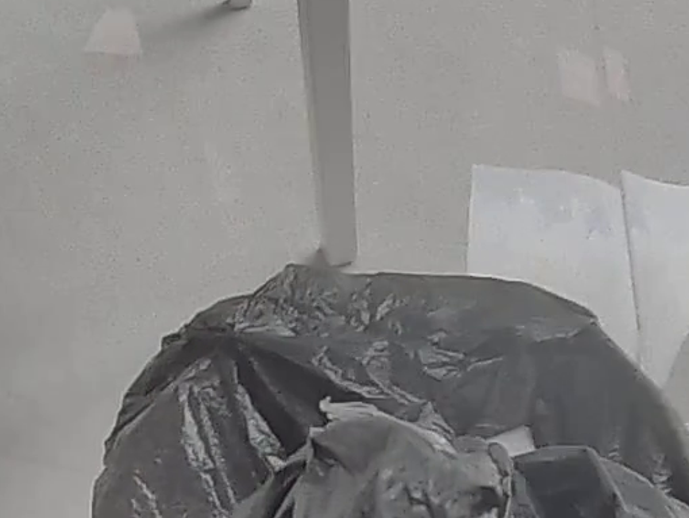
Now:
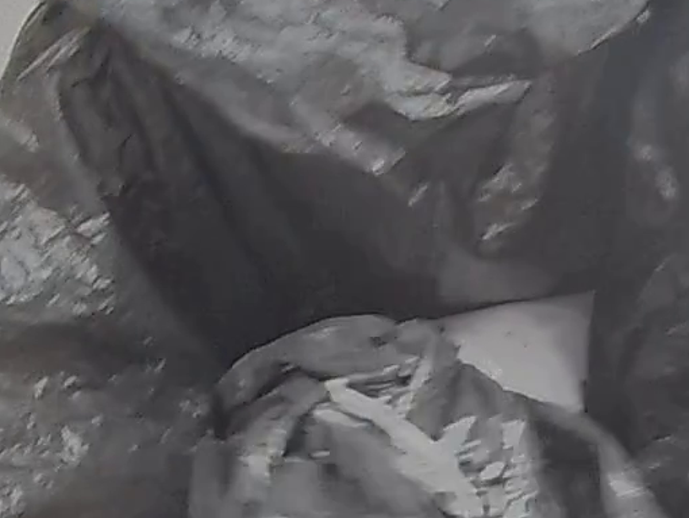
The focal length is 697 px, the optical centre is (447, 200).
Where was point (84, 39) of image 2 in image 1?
[220, 357]
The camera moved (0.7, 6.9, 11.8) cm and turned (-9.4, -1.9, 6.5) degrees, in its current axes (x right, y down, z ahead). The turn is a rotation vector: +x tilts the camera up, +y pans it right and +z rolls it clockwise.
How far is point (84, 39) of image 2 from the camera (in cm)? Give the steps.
Same point in image 1: (220, 357)
Lens distortion: too large to triangulate
Depth by eye: about 15.1 cm
